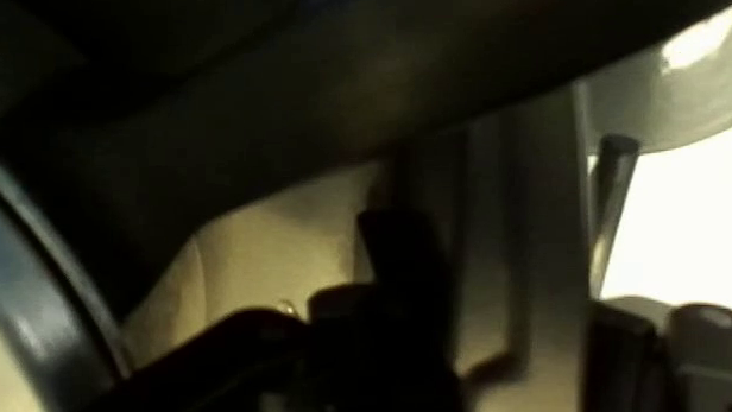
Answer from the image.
Q1. What's the range from the camera to the surface at x=166, y=111? I need it in metres. Answer in a sentence.
A1. From the viewpoint of this photo, the surface at x=166, y=111 is 0.102 m away.

Q2. what depth is the surface at x=382, y=131 at
I need it in metres. Answer in a sentence.
A2. In this image, the depth of the surface at x=382, y=131 is roughly 0.098 m.

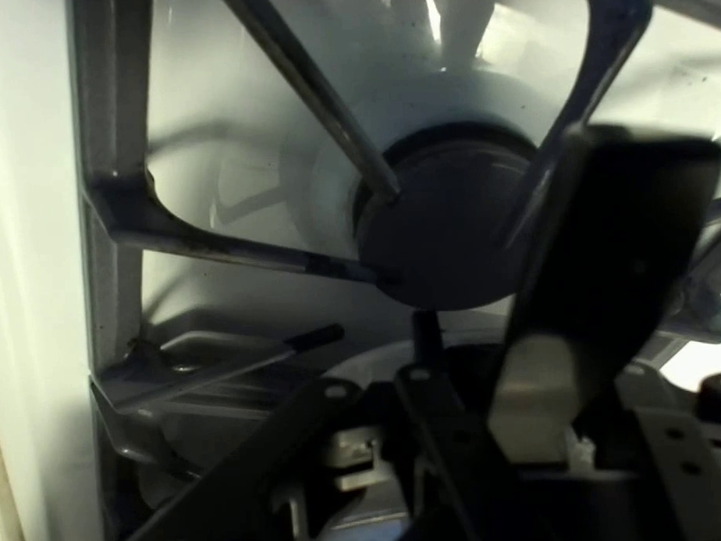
Q3. What's the range from the camera to the burner cap @ x=443, y=227? I need it in metres. Answer in a sentence.
A3. From the viewpoint of this photo, the burner cap @ x=443, y=227 is 0.199 m away.

Q4. what depth is the surface at x=696, y=474 at
I need it in metres. Answer in a sentence.
A4. In this image, the depth of the surface at x=696, y=474 is roughly 0.083 m.

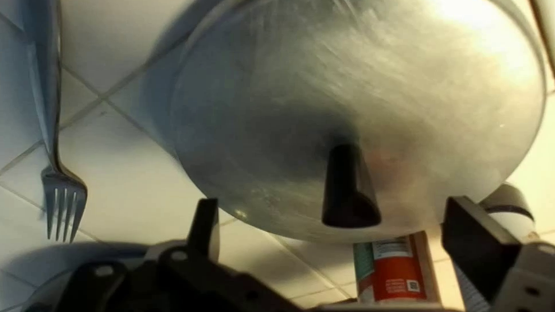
Q5. What's the range from the camera to the upright black knob @ x=351, y=191? I need it in metres. Answer in a sentence.
A5. From the viewpoint of this photo, the upright black knob @ x=351, y=191 is 0.157 m away.

Q6. what depth is the white cylinder @ x=511, y=217 at
I need it in metres. Answer in a sentence.
A6. In this image, the depth of the white cylinder @ x=511, y=217 is roughly 0.219 m.

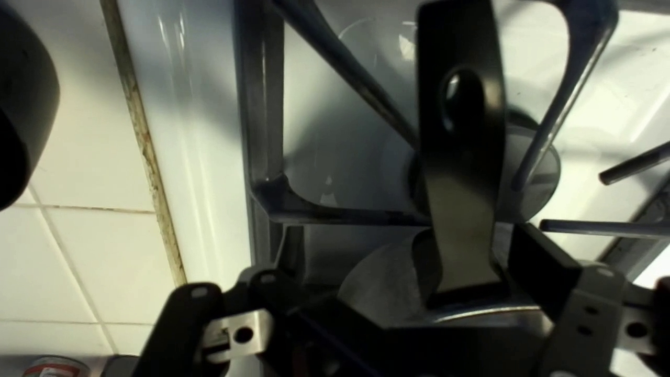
Q7. What's the range from the camera to the surface at x=328, y=147? I need it in metres. Answer in a sentence.
A7. From the viewpoint of this photo, the surface at x=328, y=147 is 0.210 m away.

Q8. what depth is the surface at x=2, y=345 at
I need it in metres. Answer in a sentence.
A8. In this image, the depth of the surface at x=2, y=345 is roughly 0.290 m.

